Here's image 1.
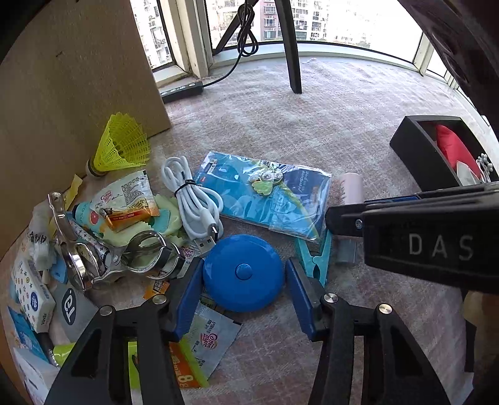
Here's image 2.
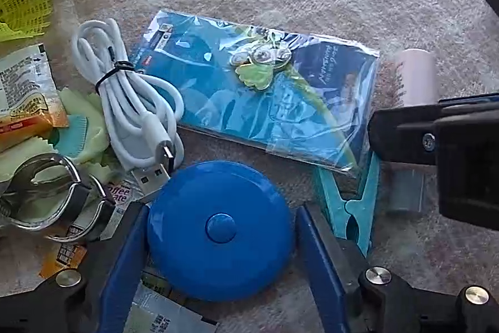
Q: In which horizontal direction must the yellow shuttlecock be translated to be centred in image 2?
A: right
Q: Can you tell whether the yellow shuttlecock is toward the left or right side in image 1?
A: left
